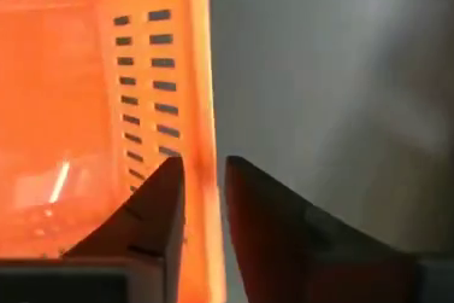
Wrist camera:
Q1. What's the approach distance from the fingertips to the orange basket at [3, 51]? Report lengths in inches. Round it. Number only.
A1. 2

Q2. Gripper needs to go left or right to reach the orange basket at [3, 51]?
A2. left

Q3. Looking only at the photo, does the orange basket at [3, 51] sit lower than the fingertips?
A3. no

